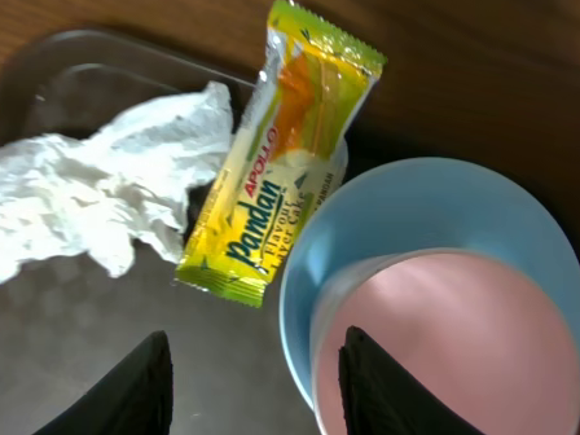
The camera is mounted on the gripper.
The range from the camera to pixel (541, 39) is 0.235 metres.
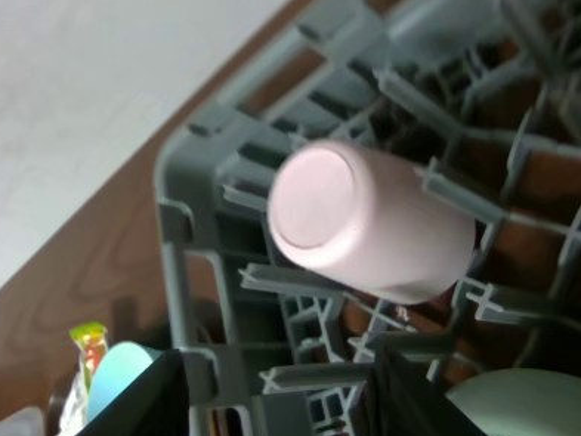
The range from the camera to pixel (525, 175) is 0.247 metres.
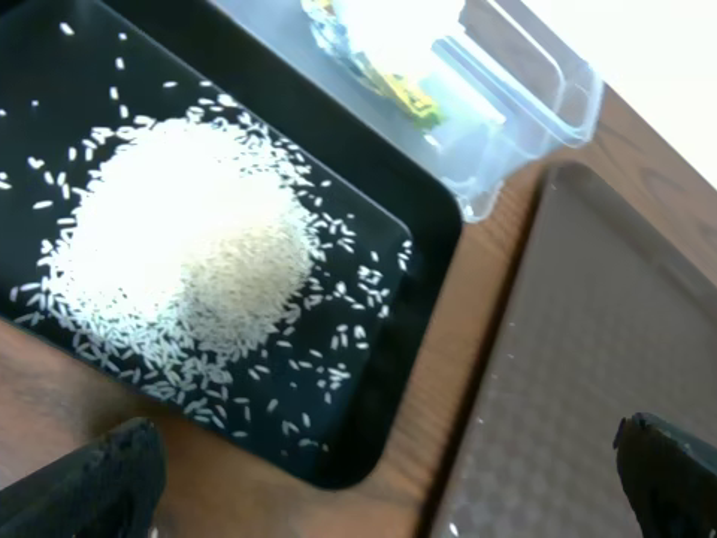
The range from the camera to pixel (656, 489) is 0.081 metres.
